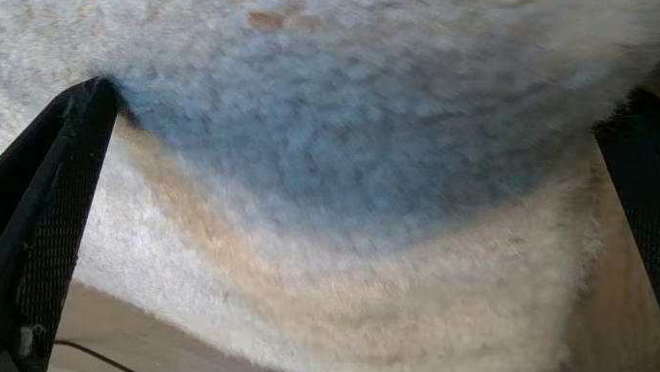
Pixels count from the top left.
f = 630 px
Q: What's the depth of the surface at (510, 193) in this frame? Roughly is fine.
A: Estimated at 15 centimeters.
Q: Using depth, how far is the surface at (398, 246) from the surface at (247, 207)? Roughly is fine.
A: Roughly 4 centimeters in a straight line.
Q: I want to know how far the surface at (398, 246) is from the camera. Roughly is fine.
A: Looks like 18 centimeters.
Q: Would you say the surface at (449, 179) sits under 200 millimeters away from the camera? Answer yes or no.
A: Yes.
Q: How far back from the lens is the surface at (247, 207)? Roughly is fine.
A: Approximately 18 centimeters.
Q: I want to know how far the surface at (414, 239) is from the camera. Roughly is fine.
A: It's about 17 centimeters away.
